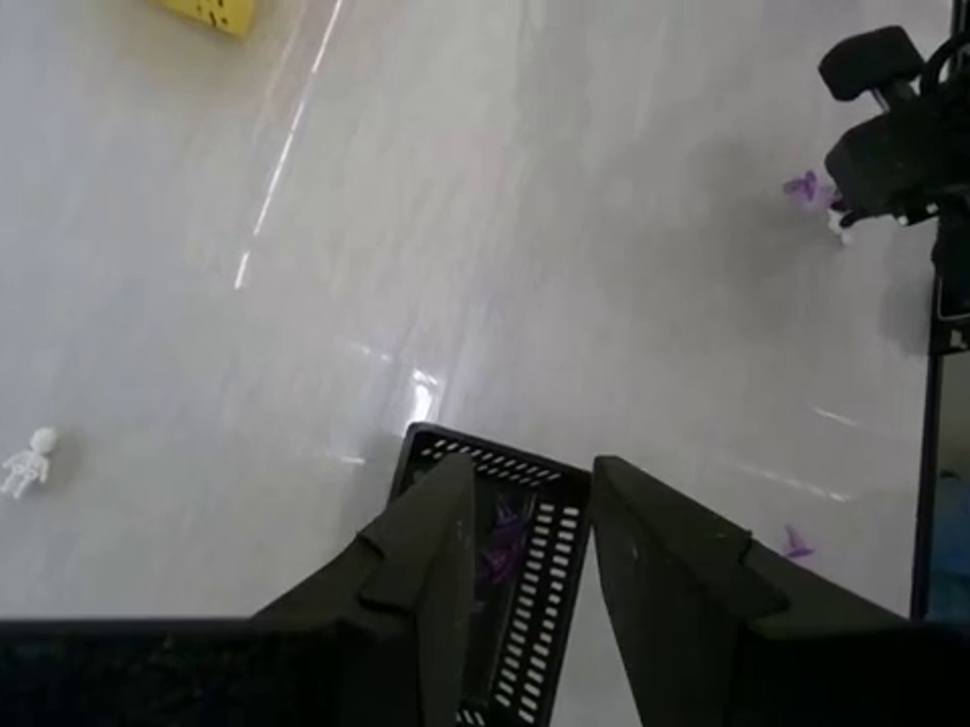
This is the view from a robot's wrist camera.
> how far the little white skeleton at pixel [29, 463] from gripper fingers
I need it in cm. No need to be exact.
31 cm.
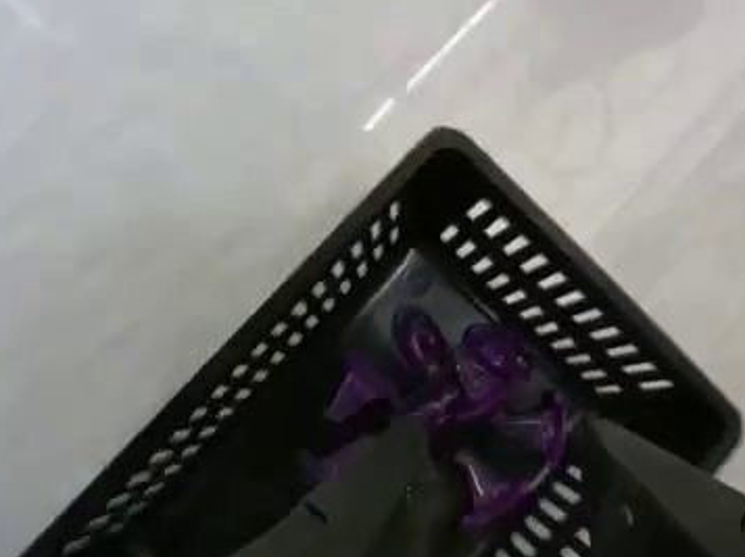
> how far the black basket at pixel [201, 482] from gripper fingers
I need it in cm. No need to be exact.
13 cm.
